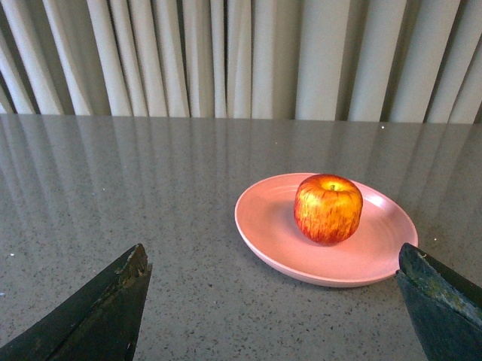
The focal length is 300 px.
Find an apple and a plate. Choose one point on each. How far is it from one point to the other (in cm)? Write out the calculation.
Apple: at (328, 199), depth ≈ 29.1 cm
Plate: at (364, 259), depth ≈ 30.6 cm
Difference in the image plane ≈ 7.4 cm
Depth difference = 30.6 - 29.1 = 1.5 cm
Straight-line distance = sqrt(difference in the image plane^2 + depth difference^2) = sqrt(7.4^2 + 1.5^2) = 7.6 cm
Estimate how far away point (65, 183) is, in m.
0.445
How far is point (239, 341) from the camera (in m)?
0.230
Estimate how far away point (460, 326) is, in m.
0.073
